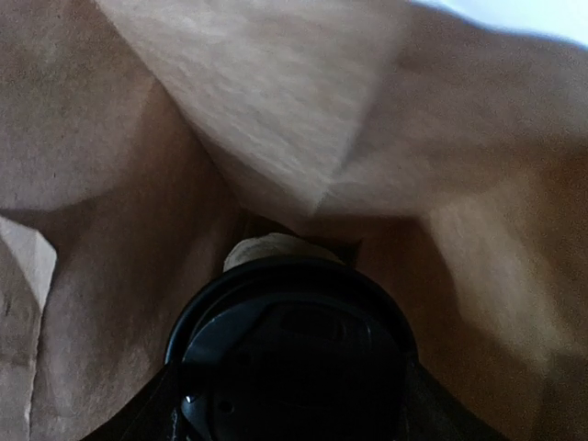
(1) distance from camera to the spot at pixel column 173, row 356? I need it in centimeters. Tell me briefly.
Solution: Estimated at 8.9 centimetres.
(2) how far apart the spot at pixel column 259, row 412 and the spot at pixel column 279, row 263
I need it in centimeters. Tell me briefly.
Solution: ~4.6 centimetres
(3) Estimate how far from the lens the spot at pixel column 231, row 298 is. I need it in centimeters. Tell me briefly.
Solution: Somewhere near 9.2 centimetres.
(4) How far is the spot at pixel column 279, row 263 from me, looking through this camera? I need it in centimeters. Tell me briefly.
Solution: Close to 9.7 centimetres.
(5) How far is the spot at pixel column 173, row 401 from me, looking through this camera? I need it in centimeters. Tell me briefly.
Solution: The spot at pixel column 173, row 401 sits about 7.5 centimetres away.
